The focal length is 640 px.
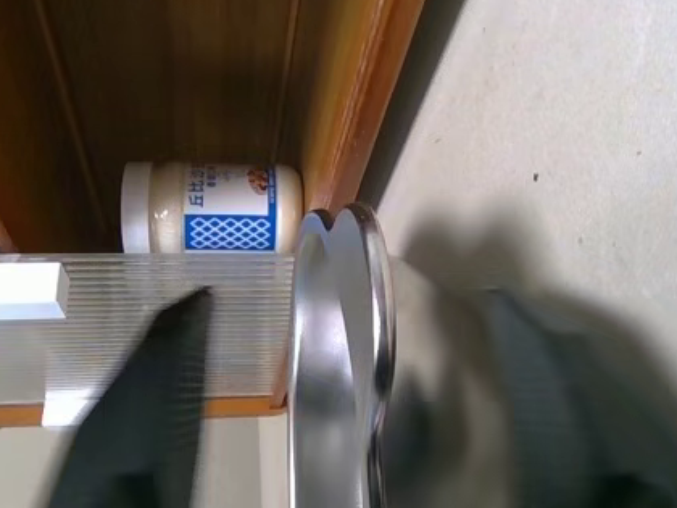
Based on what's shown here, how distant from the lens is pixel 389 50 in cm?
20.1

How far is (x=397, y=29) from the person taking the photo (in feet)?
0.632

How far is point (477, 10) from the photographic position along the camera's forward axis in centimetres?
18.1

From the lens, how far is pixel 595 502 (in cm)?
8.2

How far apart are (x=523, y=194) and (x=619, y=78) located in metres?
0.041

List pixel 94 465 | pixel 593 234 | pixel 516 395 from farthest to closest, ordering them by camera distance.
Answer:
pixel 593 234, pixel 516 395, pixel 94 465

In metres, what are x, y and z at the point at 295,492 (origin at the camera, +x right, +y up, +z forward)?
(-0.015, -0.082, 0.216)

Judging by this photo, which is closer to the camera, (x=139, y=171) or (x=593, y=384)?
(x=593, y=384)

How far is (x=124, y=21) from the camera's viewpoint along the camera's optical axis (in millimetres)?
384

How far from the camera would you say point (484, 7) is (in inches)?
6.99

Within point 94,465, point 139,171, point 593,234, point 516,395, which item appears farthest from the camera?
point 139,171

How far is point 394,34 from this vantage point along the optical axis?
0.195 meters

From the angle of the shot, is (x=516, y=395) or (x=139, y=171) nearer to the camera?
(x=516, y=395)

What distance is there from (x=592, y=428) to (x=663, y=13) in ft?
0.236

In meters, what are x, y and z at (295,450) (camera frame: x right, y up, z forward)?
(-0.015, -0.068, 0.219)

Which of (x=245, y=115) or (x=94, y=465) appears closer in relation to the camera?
(x=94, y=465)

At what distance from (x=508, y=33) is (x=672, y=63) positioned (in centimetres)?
6.2

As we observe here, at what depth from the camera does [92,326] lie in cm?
36.6

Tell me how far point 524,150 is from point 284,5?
27.0cm

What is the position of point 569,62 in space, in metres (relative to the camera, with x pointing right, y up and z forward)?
(0.049, 0.040, 0.138)

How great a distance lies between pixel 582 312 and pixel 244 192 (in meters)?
0.282

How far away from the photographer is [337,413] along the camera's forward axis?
8.57 inches

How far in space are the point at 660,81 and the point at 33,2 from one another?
1.139 feet
